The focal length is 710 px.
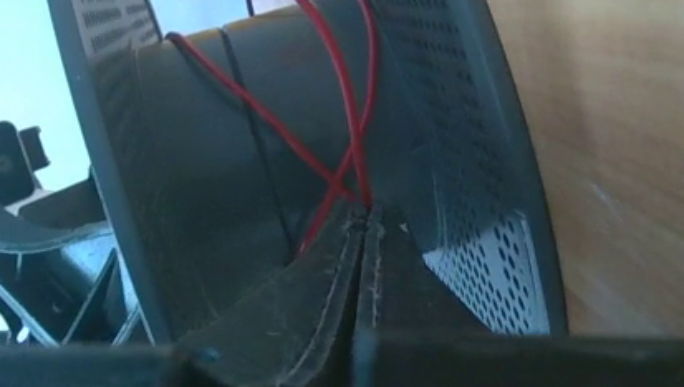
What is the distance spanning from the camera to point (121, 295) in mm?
295

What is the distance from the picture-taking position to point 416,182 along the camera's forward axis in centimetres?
17.8

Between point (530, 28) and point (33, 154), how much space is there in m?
0.336

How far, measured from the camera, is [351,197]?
0.173 meters

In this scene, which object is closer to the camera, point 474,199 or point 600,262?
point 600,262

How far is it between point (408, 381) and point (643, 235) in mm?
67

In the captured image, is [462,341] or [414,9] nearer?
[462,341]

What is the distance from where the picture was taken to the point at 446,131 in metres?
0.154

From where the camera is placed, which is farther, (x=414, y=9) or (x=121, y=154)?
(x=414, y=9)

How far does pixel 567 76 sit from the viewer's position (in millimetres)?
95

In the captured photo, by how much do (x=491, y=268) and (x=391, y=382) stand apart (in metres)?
0.122

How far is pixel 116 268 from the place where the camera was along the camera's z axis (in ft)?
0.955

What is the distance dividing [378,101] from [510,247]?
5.9cm

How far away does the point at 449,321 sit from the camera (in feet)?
0.278

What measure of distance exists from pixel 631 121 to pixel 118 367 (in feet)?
0.224

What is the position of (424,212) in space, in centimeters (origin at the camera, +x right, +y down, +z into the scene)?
(2.1, 0.5, 18.1)

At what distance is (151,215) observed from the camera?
13.2 cm

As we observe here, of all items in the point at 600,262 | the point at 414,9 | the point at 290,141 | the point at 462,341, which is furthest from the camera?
the point at 290,141

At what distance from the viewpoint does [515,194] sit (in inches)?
4.85

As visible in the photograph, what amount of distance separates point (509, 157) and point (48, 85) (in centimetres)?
65.9

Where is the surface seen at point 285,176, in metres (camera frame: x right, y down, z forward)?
(-0.013, -0.005, 0.173)

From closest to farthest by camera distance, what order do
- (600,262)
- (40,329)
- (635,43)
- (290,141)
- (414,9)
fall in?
(635,43)
(600,262)
(414,9)
(290,141)
(40,329)

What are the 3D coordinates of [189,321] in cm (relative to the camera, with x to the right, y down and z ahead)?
(-2.7, 2.2, 13.0)
